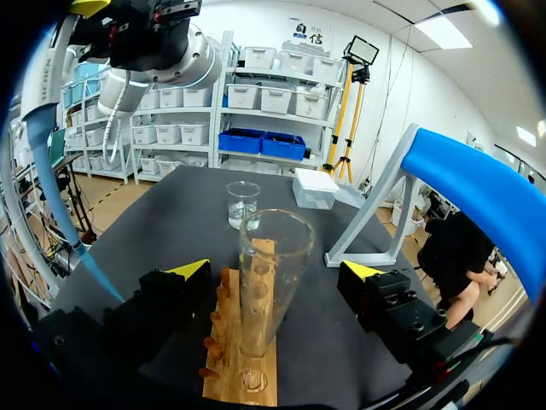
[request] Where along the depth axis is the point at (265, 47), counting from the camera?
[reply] 1.204 m
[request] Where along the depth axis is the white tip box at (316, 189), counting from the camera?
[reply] 0.446 m
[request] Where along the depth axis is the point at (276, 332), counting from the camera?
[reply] 0.186 m
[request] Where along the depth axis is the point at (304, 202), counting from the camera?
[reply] 0.466 m
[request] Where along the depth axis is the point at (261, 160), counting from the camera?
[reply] 2.069 m
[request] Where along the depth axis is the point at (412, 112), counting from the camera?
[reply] 1.889 m
